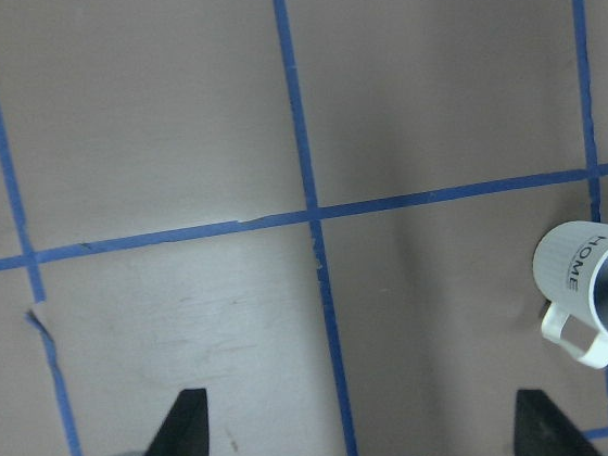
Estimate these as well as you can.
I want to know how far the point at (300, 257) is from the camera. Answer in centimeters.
42.8
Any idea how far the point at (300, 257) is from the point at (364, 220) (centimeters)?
6.3
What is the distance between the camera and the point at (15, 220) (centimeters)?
42.3
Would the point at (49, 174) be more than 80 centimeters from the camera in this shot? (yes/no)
No
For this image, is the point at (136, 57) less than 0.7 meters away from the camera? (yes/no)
Yes
